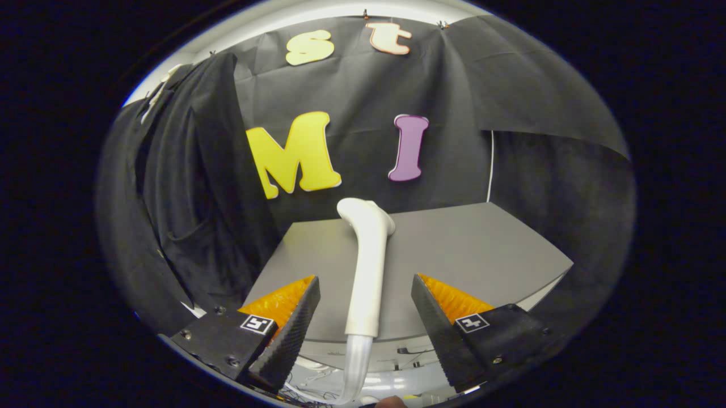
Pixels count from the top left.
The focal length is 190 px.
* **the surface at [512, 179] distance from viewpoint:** 58.1 cm
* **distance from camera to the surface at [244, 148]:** 22.7 cm
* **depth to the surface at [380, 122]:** 61.5 cm
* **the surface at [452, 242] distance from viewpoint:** 28.8 cm
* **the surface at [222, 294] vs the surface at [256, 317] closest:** the surface at [256, 317]
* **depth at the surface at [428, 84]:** 55.1 cm
